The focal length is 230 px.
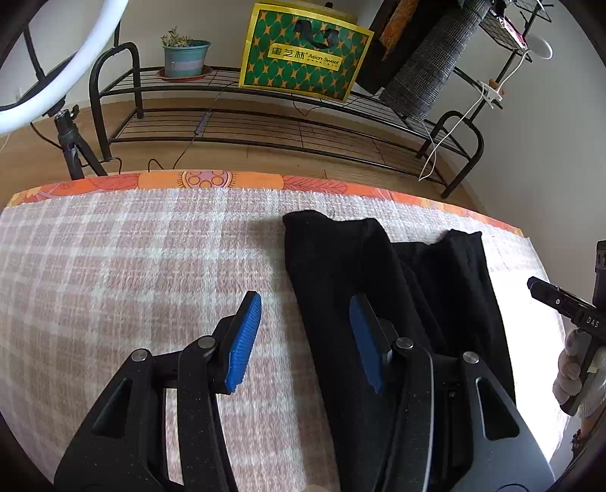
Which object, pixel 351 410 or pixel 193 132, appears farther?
pixel 193 132

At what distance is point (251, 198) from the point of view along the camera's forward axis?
21.1 centimetres

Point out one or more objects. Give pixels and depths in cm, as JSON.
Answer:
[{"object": "nubby pink-and-white plaid blanket", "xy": [133, 265], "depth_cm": 14.5}, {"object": "bed", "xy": [171, 181], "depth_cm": 20.0}, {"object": "black garment", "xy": [341, 265], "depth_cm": 17.2}]

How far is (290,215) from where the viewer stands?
188mm

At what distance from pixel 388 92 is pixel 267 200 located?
0.569 m

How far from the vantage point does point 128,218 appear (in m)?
0.165

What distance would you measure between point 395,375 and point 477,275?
227 mm

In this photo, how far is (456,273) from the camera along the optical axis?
0.645 ft

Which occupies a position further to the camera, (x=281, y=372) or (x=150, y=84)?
(x=150, y=84)

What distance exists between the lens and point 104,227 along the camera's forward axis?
0.152 meters

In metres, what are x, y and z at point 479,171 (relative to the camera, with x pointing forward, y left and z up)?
(1.102, -1.100, 0.424)

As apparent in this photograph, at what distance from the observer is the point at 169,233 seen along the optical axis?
0.555 feet

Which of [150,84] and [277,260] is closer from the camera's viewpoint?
[277,260]

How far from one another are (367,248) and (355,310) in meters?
0.084

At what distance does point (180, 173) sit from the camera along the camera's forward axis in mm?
208

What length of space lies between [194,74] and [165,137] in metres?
0.236

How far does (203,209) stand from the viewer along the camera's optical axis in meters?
0.191

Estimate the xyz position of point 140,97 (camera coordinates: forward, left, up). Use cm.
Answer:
(67.4, 69.9, 61.0)
